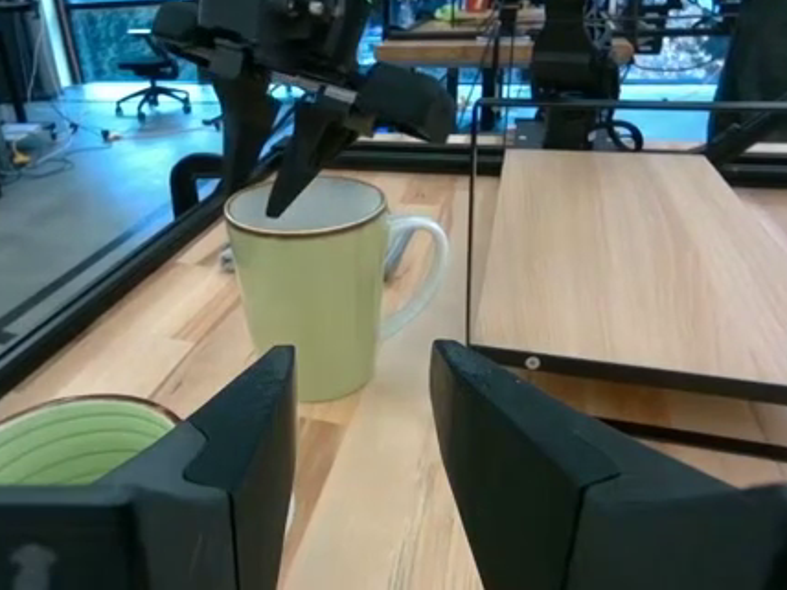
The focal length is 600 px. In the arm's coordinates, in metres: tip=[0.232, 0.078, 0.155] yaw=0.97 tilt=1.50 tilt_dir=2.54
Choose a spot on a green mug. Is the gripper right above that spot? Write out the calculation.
Green mug: at (56, 445)
Where the gripper would land: below the picture
Gap right in the picture ≈ -0.104 m
Gap up in the picture ≈ 0.073 m
Picture right, in the arm's axes = (cos(yaw), sin(yaw)) = (cos(0.97), sin(0.97)) = (0.565, 0.825)
Picture up, in the arm's axes = (-sin(yaw), cos(yaw)) = (-0.825, 0.565)
Move = gap right · picture right + gap up · picture up = -0.104 · (0.565, 0.825) + 0.073 · (-0.825, 0.565) = (-0.119, -0.045) m
Target = tip + move = (0.232, 0.078) + (-0.119, -0.045) = (0.113, 0.033) m
Length of the move = √((-0.119)² + (-0.045)²) = 0.127 m
Lined up (within 0.02 m)? 0.127 ≥ 0.02, so no
